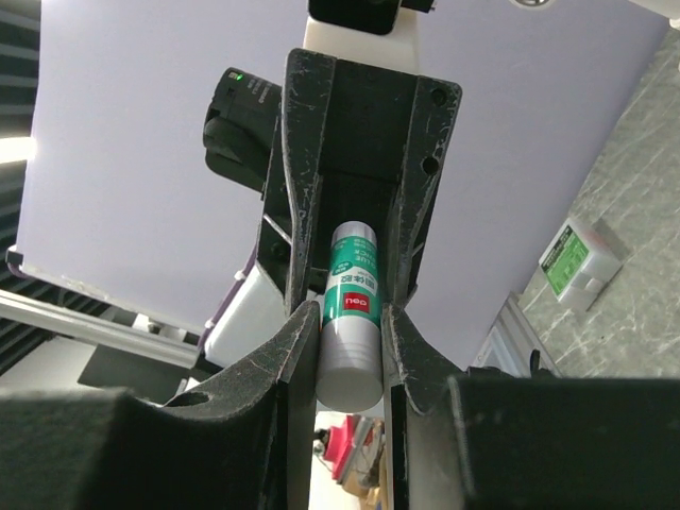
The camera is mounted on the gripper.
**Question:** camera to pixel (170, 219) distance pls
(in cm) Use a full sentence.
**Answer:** Pixel (170, 219) appears at a camera distance of 84.0 cm.

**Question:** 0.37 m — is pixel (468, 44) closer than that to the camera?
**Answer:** No.

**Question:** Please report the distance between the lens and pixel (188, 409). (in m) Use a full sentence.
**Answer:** Pixel (188, 409) is at a depth of 0.069 m.

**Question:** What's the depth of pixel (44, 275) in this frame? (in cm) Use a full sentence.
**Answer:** In this image, the depth of pixel (44, 275) is roughly 91.4 cm.

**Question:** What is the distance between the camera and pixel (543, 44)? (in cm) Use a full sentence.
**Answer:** Pixel (543, 44) lies at roughly 65.0 cm from the camera.

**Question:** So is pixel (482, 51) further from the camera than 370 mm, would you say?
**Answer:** Yes.

